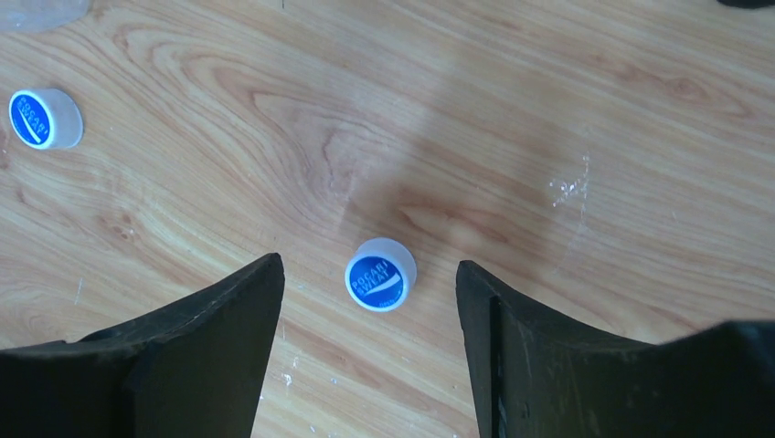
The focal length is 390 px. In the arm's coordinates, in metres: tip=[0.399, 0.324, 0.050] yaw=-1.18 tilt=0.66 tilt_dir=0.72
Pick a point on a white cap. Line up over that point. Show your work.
White cap: pixel (47, 122)
Spot straight below the gripper: (381, 246)
Gap right in the image ~ -0.170 m
Gap up in the image ~ 0.053 m
Image right, in the arm's axes = (cos(yaw), sin(yaw)) = (cos(-1.18), sin(-1.18)) = (0.381, -0.925)
Image up, in the arm's axes = (-sin(yaw), cos(yaw)) = (0.925, 0.381)
Move = gap right * image right + gap up * image up = -0.170 * (0.381, -0.925) + 0.053 * (0.925, 0.381) = (-0.016, 0.177) m
Goal = tip + move = (0.399, 0.324) + (-0.016, 0.177) = (0.383, 0.501) m
Distance to move = sqrt((-0.016)**2 + 0.177**2) = 0.178 m
Lined up before moving (within 0.02 m)? 0.178 >= 0.02, so no
